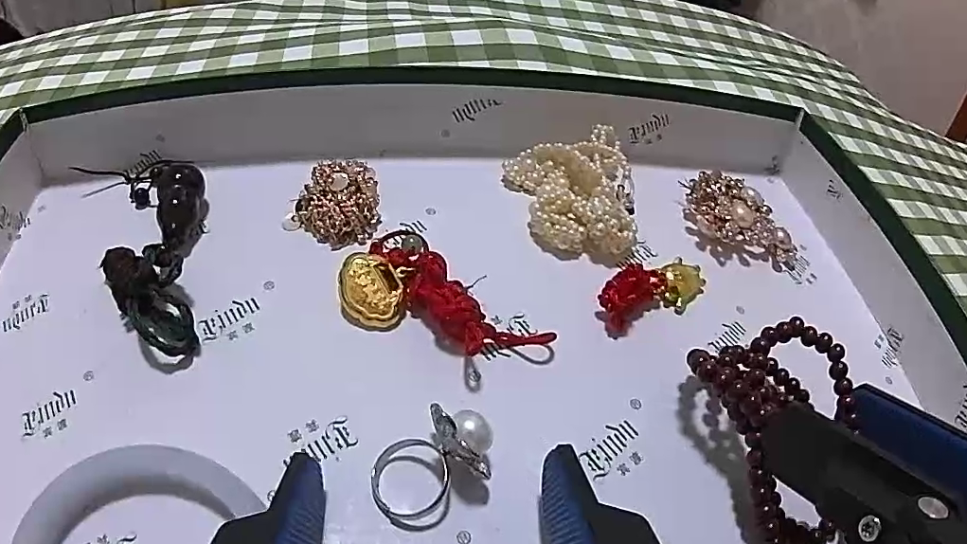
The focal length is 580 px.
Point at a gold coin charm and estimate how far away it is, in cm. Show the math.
Position in the image: (370, 288)
Endpoints: (371, 253), (371, 329)
Apparent size = 329 - 253 = 76 px
Physical size: about 2.1 cm
Depth = focal length * physical size / apparent size = 580 * 2.1 / 76 = 16.0 cm
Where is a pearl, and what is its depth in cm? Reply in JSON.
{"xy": [475, 433], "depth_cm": 13.3}
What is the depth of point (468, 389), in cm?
14.7
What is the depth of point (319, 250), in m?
0.175
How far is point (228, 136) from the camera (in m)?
0.194
